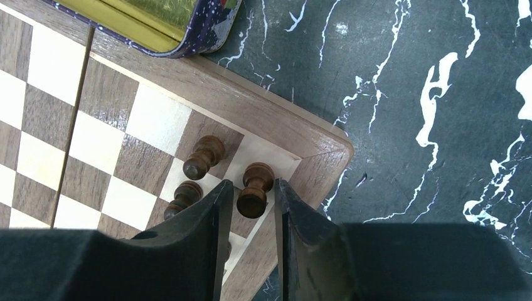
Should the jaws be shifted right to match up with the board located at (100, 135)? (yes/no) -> no
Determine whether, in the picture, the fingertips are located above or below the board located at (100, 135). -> below
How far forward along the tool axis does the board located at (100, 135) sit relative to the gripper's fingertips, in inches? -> 0.9 inches
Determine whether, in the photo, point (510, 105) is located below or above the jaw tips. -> above
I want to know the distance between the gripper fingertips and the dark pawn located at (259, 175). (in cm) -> 1.0 centimeters
